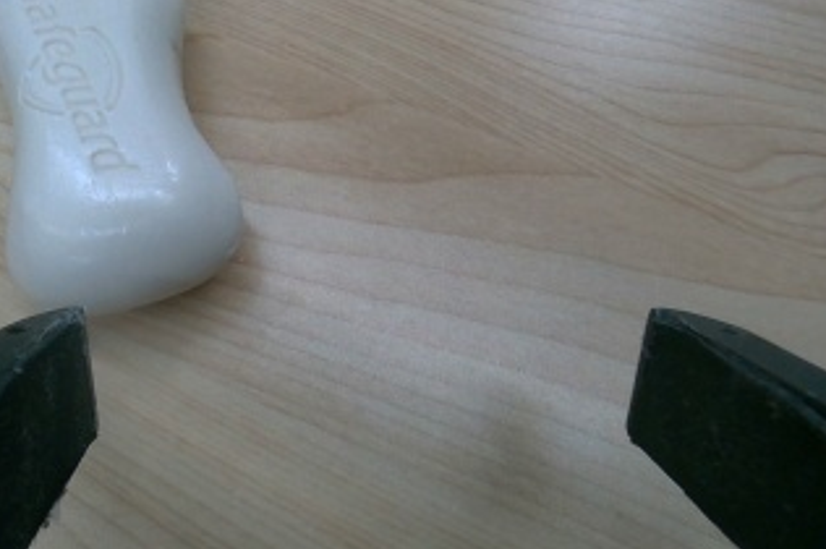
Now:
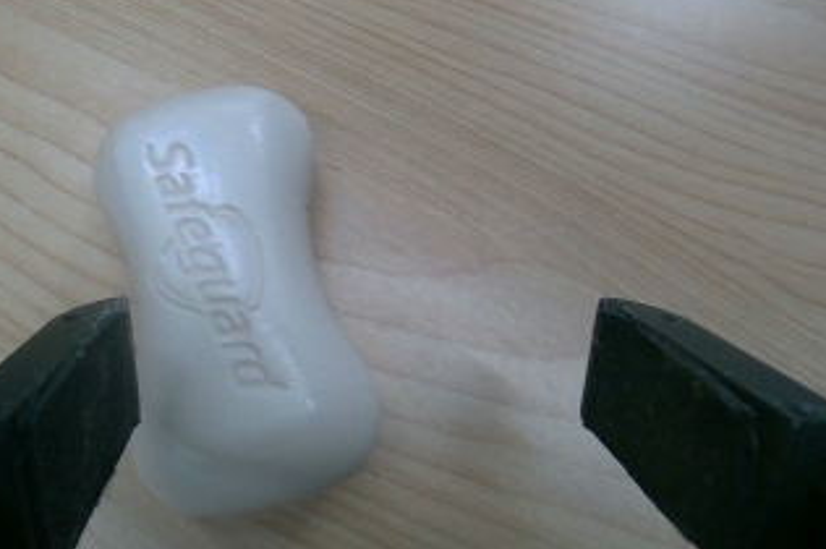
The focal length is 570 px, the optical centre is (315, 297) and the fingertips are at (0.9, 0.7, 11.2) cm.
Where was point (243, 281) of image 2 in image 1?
[102, 87]
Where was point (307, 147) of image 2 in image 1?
out of view
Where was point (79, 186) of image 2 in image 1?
out of view
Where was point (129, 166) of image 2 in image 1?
[0, 0]
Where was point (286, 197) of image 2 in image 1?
[146, 26]
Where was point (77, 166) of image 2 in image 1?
out of view
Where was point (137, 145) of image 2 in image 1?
out of view
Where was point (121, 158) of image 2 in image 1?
out of view
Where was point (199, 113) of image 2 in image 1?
out of view
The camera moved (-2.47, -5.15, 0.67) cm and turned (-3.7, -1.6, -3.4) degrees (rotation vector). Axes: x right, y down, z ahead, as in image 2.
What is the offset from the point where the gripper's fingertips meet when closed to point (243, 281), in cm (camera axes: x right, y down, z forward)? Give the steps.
In image 1: (102, 87)
Lens distortion: small
Corrected for the turn = (102, 87) rotated by (3.7, 1.6, 3.4) degrees = (129, 34)
Shift in y = 34 - 281 = -247 px
Pixels from centre = 34 - 297 = -263 px
Depth = (focal length * move down - pixels from centre * move ahead) / shift = (570 * (-5.15) - (-263) * 0.67) / (-247) = (-2935.5 - (-176.21)) / (-247) = -2759.29 / (-247) = 11.2 cm
Right of the camera = (x - centre x) * depth / focal length = (243 - 315) * 11.2 / 570 = -1.4 cm
Down from the camera = (y - centre y) * depth / focal length = (281 - 297) * 11.2 / 570 = -0.3 cm
From the fingertips = (right, down, depth) - fingertips = (-1.4, -0.3, 11.2) - (0.9, 0.7, 11.2) = (-2.3, -1.0, 0.0) cm
Between the fingers? maybe
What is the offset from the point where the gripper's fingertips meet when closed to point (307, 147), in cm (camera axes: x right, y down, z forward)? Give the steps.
In image 1: out of view, so can't triangulate
Estimated depth: about 12.8 cm
Right of the camera = (x - centre x) * depth / focal length = (307 - 315) * 12.8 / 570 = -0.2 cm
Down from the camera = (y - centre y) * depth / focal length = (147 - 297) * 12.8 / 570 = -3.4 cm
From the fingertips = (right, down, depth) - fingertips = (-0.2, -3.4, 12.8) - (0.9, 0.7, 11.2) = (-1.1, -4.1, 1.6) cm
Between the fingers? no
